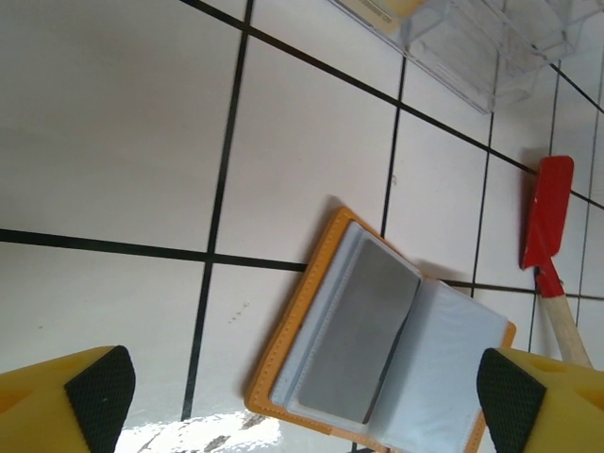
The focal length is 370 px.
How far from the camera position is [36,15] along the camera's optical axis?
0.119 meters

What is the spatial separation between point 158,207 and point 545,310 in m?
0.347

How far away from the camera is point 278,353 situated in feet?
0.554

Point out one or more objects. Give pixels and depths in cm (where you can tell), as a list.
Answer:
- red-bladed spatula (547,212): 30.5 cm
- clear rectangular box (491,47)
- white square floor tiles (114,142): 13.3 cm

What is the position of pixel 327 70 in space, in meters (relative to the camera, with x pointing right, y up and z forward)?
(0.014, 0.079, 0.186)

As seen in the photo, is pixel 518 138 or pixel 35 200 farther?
pixel 518 138

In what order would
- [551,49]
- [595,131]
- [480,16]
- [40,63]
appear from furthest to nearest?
[595,131]
[551,49]
[480,16]
[40,63]

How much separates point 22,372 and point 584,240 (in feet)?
1.531

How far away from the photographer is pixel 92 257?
5.15 inches

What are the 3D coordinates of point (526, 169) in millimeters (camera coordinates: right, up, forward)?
(187, 49, 306)

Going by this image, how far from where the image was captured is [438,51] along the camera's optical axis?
234 mm

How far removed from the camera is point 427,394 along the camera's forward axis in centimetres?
21.6

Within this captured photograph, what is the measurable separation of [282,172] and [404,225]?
8.9 cm

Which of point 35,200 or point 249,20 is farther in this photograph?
point 249,20

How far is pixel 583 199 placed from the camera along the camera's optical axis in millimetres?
377

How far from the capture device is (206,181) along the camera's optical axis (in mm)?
153

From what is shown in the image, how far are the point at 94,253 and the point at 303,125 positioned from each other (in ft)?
0.347

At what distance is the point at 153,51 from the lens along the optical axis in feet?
0.457
